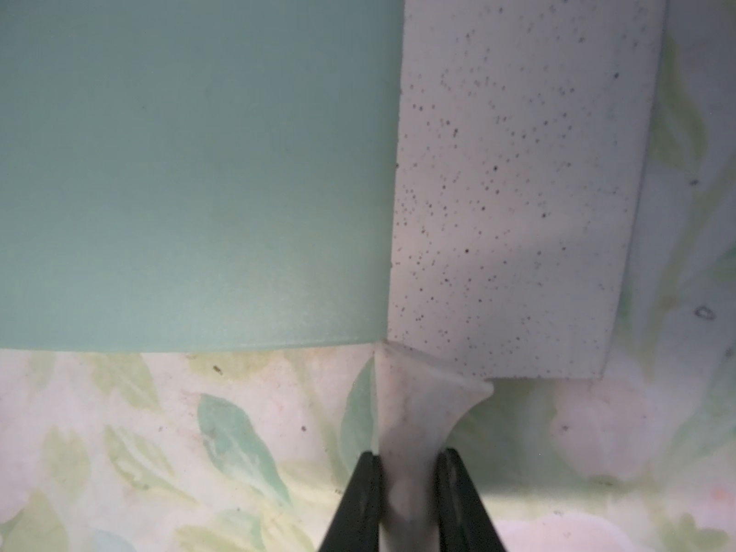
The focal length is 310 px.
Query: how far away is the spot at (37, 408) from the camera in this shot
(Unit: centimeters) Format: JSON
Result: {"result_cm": 12.9}
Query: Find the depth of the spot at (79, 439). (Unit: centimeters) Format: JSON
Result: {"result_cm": 12.9}
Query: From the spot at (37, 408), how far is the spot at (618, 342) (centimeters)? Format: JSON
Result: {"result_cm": 21.0}
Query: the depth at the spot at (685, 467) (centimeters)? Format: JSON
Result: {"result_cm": 9.4}
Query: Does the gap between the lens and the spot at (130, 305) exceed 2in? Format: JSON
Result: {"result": true}
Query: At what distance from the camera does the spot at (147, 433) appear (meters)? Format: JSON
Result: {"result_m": 0.123}
